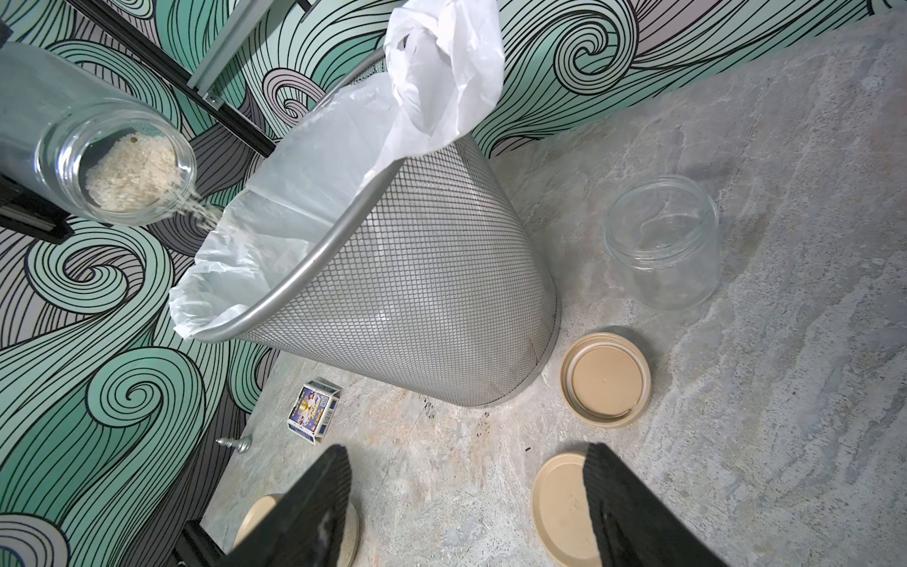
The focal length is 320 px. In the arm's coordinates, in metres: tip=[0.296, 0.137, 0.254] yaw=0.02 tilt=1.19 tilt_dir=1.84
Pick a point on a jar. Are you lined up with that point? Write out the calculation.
Jar: at (656, 274)
Going straight down, the gripper lands at: (623, 515)
Offset right in the image ≈ 0.083 m
Offset up in the image ≈ 0.148 m
Image right, in the arm's axes = (cos(yaw), sin(yaw)) = (cos(0.02), sin(0.02)) = (1.000, 0.020)
Image up, in the arm's axes = (-sin(yaw), cos(yaw)) = (-0.020, 1.000)
Move = offset right * image right + offset up * image up = 0.083 * (1.000, 0.020) + 0.148 * (-0.020, 1.000) = (0.080, 0.150) m
Target = tip + move = (0.296, 0.137) + (0.080, 0.150) = (0.376, 0.287) m
Length of the move = sqrt(0.080^2 + 0.150^2) = 0.170 m
Lined up (within 0.02 m)? 0.170 >= 0.02, so no
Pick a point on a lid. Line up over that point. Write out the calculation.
Lid: at (606, 379)
Going straight down, the gripper lands at: (623, 515)
Offset right in the image ≈ 0.015 m (measured in the arm's xy plane; from this camera angle, the point appears left of the landing spot)
Offset up in the image ≈ 0.103 m
Image right, in the arm's axes = (cos(yaw), sin(yaw)) = (cos(0.02), sin(0.02)) = (1.000, 0.020)
Image up, in the arm's axes = (-sin(yaw), cos(yaw)) = (-0.020, 1.000)
Move = offset right * image right + offset up * image up = 0.015 * (1.000, 0.020) + 0.103 * (-0.020, 1.000) = (0.013, 0.103) m
Target = tip + move = (0.296, 0.137) + (0.013, 0.103) = (0.309, 0.240) m
Length of the move = sqrt(0.013^2 + 0.103^2) = 0.104 m
Lined up before moving (within 0.02 m)? 0.104 >= 0.02, so no
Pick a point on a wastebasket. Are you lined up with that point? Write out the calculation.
Wastebasket: at (417, 300)
Going straight down, the gripper lands at: (623, 515)
Offset right in the image ≈ -0.062 m
Offset up in the image ≈ 0.101 m
Image right, in the arm's axes = (cos(yaw), sin(yaw)) = (cos(0.02), sin(0.02)) = (1.000, 0.020)
Image up, in the arm's axes = (-sin(yaw), cos(yaw)) = (-0.020, 1.000)
Move = offset right * image right + offset up * image up = -0.062 * (1.000, 0.020) + 0.101 * (-0.020, 1.000) = (-0.064, 0.100) m
Target = tip + move = (0.296, 0.137) + (-0.064, 0.100) = (0.232, 0.237) m
Length of the move = sqrt((-0.064)^2 + 0.100^2) = 0.119 m
Lined up (within 0.02 m)? 0.119 >= 0.02, so no
